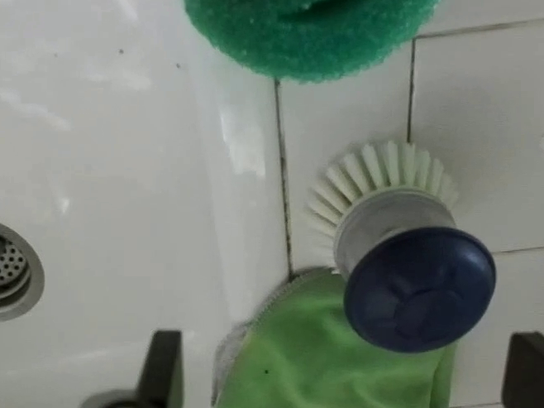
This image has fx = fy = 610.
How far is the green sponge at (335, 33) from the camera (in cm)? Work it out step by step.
True span ≈ 7.3 cm
Endpoints: (202, 33), (415, 33)
Apparent span = 415 − 202 = 213 px
Distance = focal length × true span ÷ apparent span = 610 × 7.3 ÷ 213 = 20.9 cm
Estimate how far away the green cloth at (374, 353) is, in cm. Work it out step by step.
True span ≈ 11.4 cm
Endpoints: (241, 340), (452, 362)
Apparent span = √((452 − 241)² + (362 − 340)²) = 212 px
Distance = focal length × true span ÷ apparent span = 610 × 11.4 ÷ 212 = 32.8 cm
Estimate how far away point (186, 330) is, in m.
0.570
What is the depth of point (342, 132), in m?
0.267
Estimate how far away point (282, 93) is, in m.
0.257
